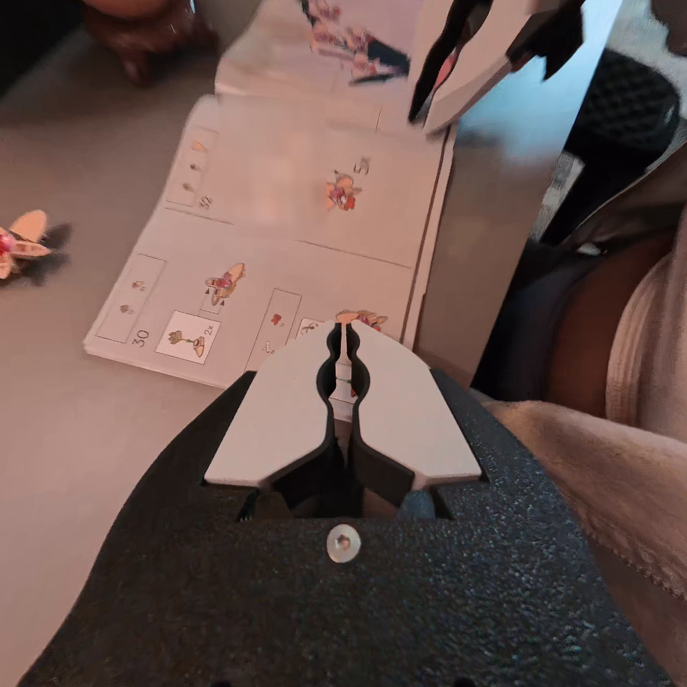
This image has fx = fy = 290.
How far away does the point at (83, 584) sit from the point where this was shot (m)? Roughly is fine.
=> 0.13 m.
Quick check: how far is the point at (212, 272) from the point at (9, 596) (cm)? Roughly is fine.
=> 18 cm.
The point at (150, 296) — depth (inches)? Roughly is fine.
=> 7 in.
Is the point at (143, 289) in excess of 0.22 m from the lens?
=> No.
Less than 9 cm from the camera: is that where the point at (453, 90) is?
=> No.
